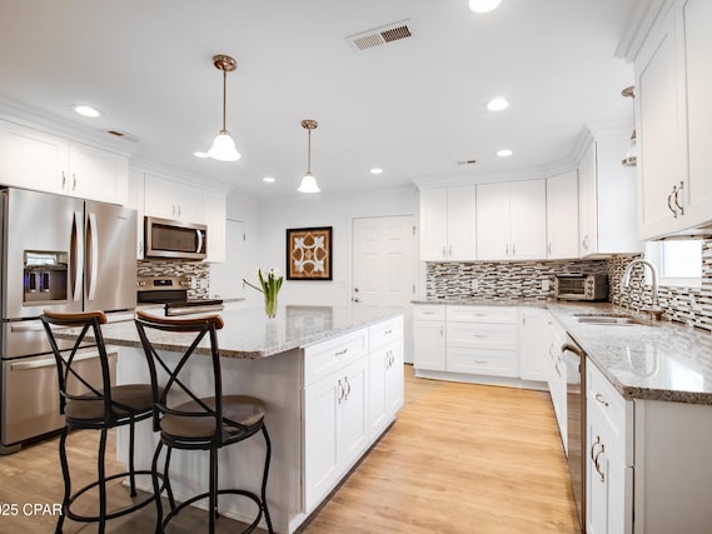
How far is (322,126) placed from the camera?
118 inches

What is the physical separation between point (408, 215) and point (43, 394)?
3.99 m

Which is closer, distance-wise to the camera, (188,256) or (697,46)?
(697,46)

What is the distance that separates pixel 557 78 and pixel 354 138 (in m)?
1.59

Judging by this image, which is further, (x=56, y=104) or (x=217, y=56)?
(x=56, y=104)

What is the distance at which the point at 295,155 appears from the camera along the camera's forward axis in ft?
12.3

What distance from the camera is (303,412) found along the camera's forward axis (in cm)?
170

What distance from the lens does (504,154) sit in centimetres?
360

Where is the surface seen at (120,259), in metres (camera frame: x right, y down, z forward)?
(-1.95, -0.06, 3.24)

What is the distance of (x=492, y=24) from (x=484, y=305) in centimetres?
287

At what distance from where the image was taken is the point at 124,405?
1668 millimetres

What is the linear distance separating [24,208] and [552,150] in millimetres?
4227

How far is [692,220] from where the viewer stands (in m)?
1.23

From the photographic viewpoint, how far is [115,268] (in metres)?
3.20

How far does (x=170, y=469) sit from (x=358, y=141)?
271 cm

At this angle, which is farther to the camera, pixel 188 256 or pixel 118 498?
pixel 188 256

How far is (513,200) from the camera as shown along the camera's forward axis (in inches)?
164

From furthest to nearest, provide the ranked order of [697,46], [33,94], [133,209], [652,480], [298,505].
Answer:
1. [133,209]
2. [33,94]
3. [298,505]
4. [697,46]
5. [652,480]

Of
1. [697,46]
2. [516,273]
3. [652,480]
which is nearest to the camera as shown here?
[652,480]

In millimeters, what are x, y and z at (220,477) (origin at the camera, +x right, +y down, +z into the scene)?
(-644, 1007, 1848)

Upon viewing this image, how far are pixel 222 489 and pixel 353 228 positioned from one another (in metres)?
3.89

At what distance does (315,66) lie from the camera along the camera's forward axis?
2143mm

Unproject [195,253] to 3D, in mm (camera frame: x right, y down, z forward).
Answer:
(-1747, -151, 4242)
